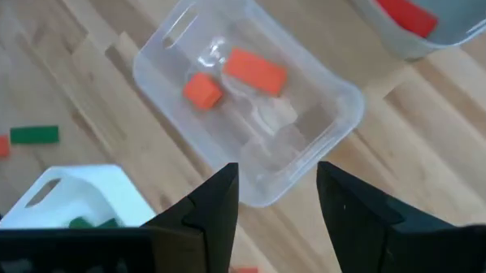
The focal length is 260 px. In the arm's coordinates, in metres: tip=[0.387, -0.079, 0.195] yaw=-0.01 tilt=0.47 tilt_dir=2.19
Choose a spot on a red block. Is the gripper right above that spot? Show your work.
Red block: at (414, 19)
Where the gripper would land: (315, 146)
Offset right in the image ~ 0.100 m
Offset up in the image ~ 0.131 m
Image right, in the arm's axes = (cos(yaw), sin(yaw)) = (cos(-0.01), sin(-0.01)) = (1.000, -0.010)
Image up, in the arm's axes = (-sin(yaw), cos(yaw)) = (0.010, 1.000)
Move = offset right * image right + offset up * image up = 0.100 * (1.000, -0.010) + 0.131 * (0.010, 1.000) = (0.101, 0.130) m
Target = tip + move = (0.387, -0.079) + (0.101, 0.130) = (0.488, 0.051) m
Distance to move = sqrt(0.101**2 + 0.130**2) = 0.165 m
Lined up (within 0.02 m)? 0.165 >= 0.02, so no
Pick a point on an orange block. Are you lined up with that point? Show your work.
Orange block: at (264, 75)
Where the gripper would land: (315, 146)
Offset right in the image ~ -0.051 m
Offset up in the image ~ 0.077 m
Image right, in the arm's axes = (cos(yaw), sin(yaw)) = (cos(-0.01), sin(-0.01)) = (1.000, -0.010)
Image up, in the arm's axes = (-sin(yaw), cos(yaw)) = (0.010, 1.000)
Move = offset right * image right + offset up * image up = -0.051 * (1.000, -0.010) + 0.077 * (0.010, 1.000) = (-0.050, 0.078) m
Target = tip + move = (0.387, -0.079) + (-0.050, 0.078) = (0.337, -0.001) m
Distance to move = sqrt((-0.050)**2 + 0.078**2) = 0.093 m
Lined up (within 0.02 m)? 0.093 >= 0.02, so no
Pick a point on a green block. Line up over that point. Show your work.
Green block: at (41, 134)
Where the gripper would land: (315, 146)
Offset right in the image ~ -0.399 m
Offset up in the image ~ 0.010 m
Image right, in the arm's axes = (cos(yaw), sin(yaw)) = (cos(-0.01), sin(-0.01)) = (1.000, -0.010)
Image up, in the arm's axes = (-sin(yaw), cos(yaw)) = (0.010, 1.000)
Move = offset right * image right + offset up * image up = -0.399 * (1.000, -0.010) + 0.010 * (0.010, 1.000) = (-0.399, 0.014) m
Target = tip + move = (0.387, -0.079) + (-0.399, 0.014) = (-0.012, -0.065) m
Distance to move = sqrt((-0.399)**2 + 0.014**2) = 0.399 m
Lined up before moving (within 0.02 m)? 0.399 >= 0.02, so no
